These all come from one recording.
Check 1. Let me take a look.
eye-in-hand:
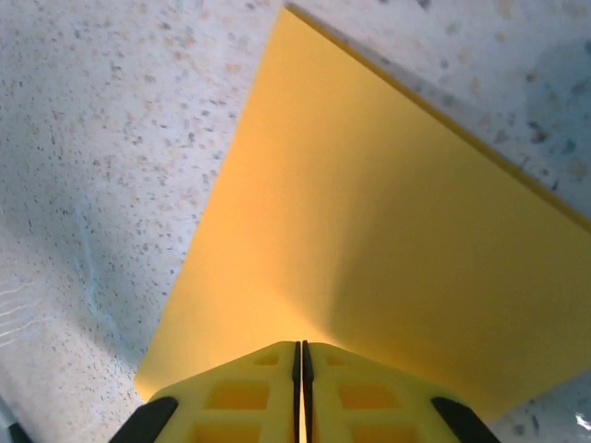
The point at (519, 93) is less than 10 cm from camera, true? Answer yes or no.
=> Yes.
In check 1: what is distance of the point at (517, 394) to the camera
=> About 7 cm.
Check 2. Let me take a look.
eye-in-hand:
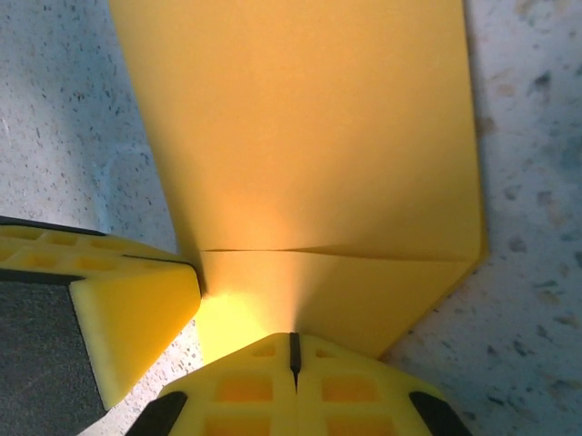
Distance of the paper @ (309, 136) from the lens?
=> About 8 cm.
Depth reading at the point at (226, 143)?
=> About 9 cm.
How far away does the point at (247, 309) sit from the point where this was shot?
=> About 10 cm.
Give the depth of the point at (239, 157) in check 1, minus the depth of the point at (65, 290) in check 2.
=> 3 cm.
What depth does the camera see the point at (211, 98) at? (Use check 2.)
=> About 9 cm.
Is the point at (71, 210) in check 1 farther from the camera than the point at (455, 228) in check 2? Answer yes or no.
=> Yes.
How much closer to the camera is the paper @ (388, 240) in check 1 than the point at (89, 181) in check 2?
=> 7 cm.
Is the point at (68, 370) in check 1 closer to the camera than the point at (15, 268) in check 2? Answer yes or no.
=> No.
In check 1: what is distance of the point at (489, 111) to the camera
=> About 7 cm.
